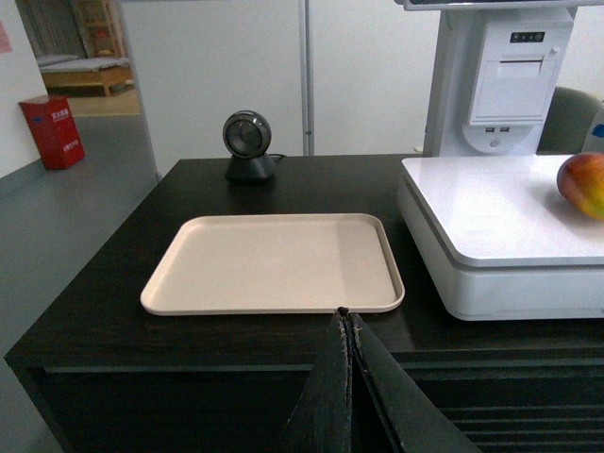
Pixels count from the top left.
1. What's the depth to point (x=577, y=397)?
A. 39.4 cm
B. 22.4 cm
A.
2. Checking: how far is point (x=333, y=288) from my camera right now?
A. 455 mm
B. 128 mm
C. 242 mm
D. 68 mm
A.
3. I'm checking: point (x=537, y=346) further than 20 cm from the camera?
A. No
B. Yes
B.
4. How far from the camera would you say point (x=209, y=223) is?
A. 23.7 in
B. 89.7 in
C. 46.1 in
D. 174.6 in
A.
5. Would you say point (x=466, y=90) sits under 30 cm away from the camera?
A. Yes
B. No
B.
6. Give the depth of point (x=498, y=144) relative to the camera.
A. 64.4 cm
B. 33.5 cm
A.
